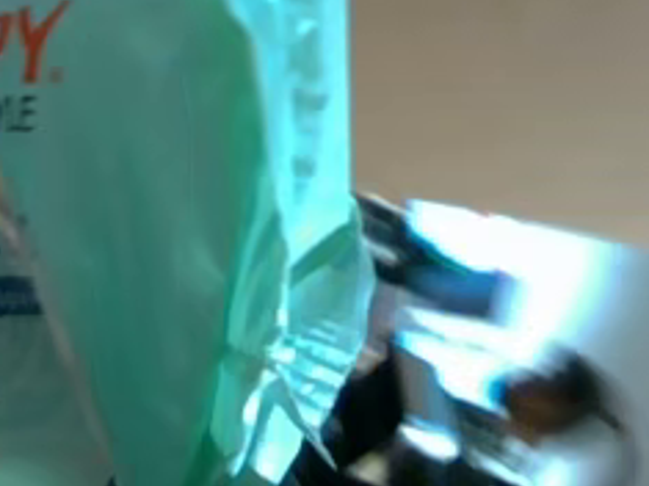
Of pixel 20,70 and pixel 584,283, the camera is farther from pixel 584,283.
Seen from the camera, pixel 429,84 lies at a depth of 88 cm.
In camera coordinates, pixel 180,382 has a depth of 8 cm.
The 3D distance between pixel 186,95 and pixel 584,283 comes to 360 cm.
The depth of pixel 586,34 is 82 cm.
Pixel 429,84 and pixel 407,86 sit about 2 cm from each other.
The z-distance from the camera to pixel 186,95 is 9 cm.
